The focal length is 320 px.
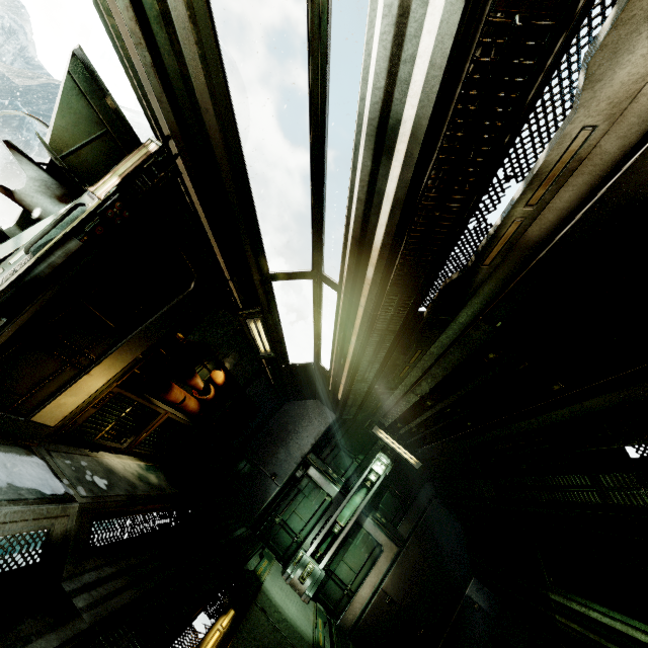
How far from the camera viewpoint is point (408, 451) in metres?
9.47

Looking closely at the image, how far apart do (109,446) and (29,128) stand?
167 feet

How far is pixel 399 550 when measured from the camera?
29.4ft

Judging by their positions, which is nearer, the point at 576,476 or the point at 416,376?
the point at 576,476

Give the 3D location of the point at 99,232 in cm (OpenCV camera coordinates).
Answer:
(-171, -70, 247)

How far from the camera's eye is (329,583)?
8.63 m

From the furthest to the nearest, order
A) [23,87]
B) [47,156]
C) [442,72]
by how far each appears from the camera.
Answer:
1. [23,87]
2. [47,156]
3. [442,72]

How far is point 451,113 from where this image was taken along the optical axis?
1959 millimetres

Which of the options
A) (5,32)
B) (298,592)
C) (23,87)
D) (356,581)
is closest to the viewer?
(298,592)

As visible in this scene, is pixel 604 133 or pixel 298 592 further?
pixel 298 592

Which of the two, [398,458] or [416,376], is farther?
[398,458]

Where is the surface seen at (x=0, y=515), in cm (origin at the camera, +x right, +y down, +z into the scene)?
(-239, 142, 239)

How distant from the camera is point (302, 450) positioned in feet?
33.1

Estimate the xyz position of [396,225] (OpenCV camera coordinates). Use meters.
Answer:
(0.63, -0.86, 2.82)

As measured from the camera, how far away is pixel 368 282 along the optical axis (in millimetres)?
3766

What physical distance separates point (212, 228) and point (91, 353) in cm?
179

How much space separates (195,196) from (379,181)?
1.77 metres

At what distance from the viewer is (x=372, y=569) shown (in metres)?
8.77

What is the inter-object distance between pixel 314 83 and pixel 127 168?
153 cm

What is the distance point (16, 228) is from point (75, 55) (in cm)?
145

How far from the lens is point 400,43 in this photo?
182 centimetres

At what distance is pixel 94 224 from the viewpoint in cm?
240

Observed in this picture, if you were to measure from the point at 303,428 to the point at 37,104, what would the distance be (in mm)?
65335
